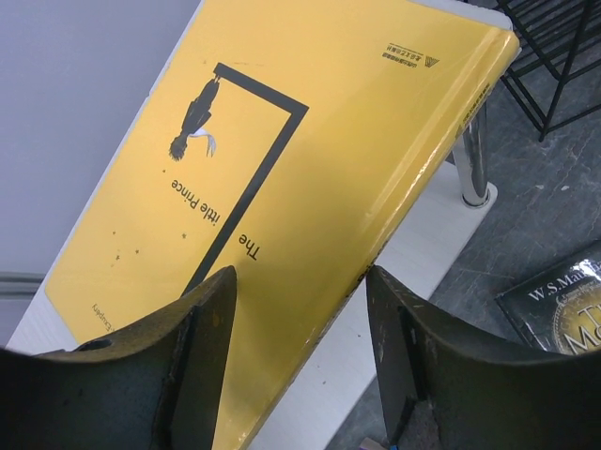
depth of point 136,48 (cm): 42.0
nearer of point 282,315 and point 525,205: point 282,315
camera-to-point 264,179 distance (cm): 15.6
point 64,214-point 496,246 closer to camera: point 496,246
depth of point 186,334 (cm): 8.6
